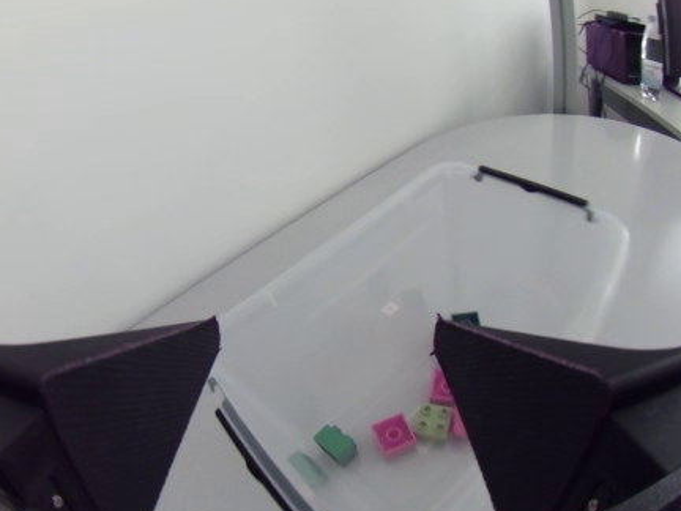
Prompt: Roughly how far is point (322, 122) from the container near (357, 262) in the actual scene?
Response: 39.4 centimeters

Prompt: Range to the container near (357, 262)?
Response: 28.4 centimeters

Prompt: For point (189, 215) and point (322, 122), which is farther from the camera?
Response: Point (322, 122)

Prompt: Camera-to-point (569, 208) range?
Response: 24.0 centimeters

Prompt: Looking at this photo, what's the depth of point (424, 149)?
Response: 73.4 centimeters

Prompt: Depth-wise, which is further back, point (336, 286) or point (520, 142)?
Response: Point (520, 142)

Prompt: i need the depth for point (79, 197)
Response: 38.5 centimeters

